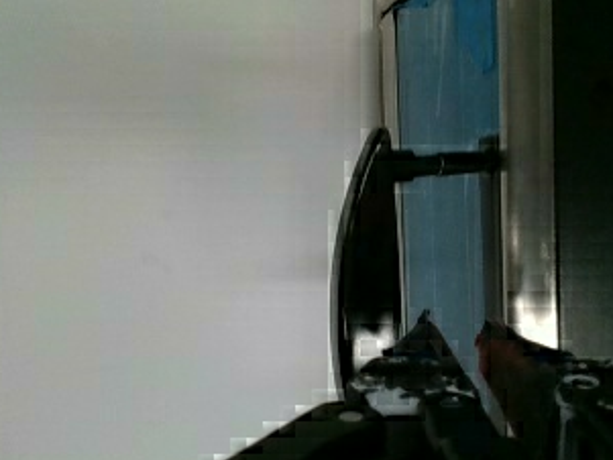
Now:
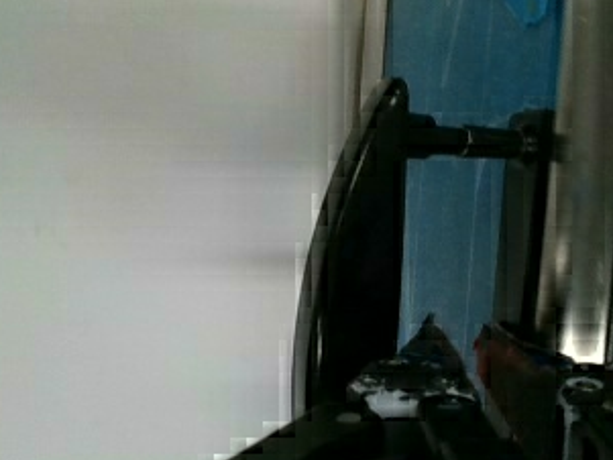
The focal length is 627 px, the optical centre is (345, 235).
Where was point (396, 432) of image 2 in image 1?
on the gripper
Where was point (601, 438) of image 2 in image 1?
on the gripper
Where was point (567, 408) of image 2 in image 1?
on the gripper
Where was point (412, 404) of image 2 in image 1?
on the gripper
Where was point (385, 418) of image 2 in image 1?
on the gripper
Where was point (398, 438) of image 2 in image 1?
on the gripper
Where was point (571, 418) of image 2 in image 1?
on the gripper
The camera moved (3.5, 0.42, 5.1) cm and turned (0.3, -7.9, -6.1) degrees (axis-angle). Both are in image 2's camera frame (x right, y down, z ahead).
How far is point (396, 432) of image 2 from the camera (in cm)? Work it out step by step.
In image 1: it moves with the camera, so can't triangulate
Estimated depth ≈ 11.1 cm
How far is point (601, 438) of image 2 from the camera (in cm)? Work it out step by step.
In image 1: it moves with the camera, so can't triangulate
Estimated depth ≈ 10.7 cm
